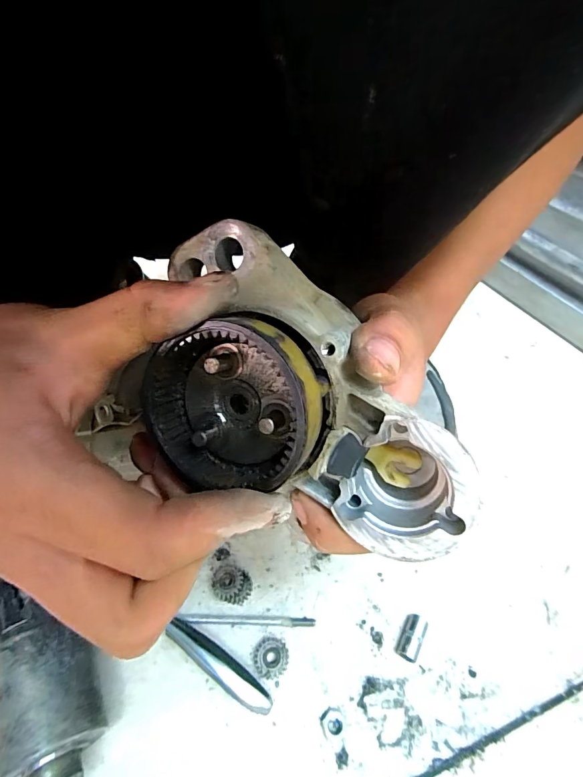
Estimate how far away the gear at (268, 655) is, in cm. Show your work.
Endpoints: (270, 635), (270, 680)
Real span ~ 2.7 cm
Apparent span = 680 - 635 = 45 px
Focal length ~ 400 px
Depth = focal length * real span / apparent span = 400 * 2.7 / 45 = 24.0 cm
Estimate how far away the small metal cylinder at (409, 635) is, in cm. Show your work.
Endpoints: (418, 614), (403, 659)
Real span ~ 3.0 cm
Apparent span = sqrt((418 - 403)**2 + (659 - 614)**2) = 47 px
Depth = focal length * real span / apparent span = 400 * 3.0 / 47 = 25.5 cm
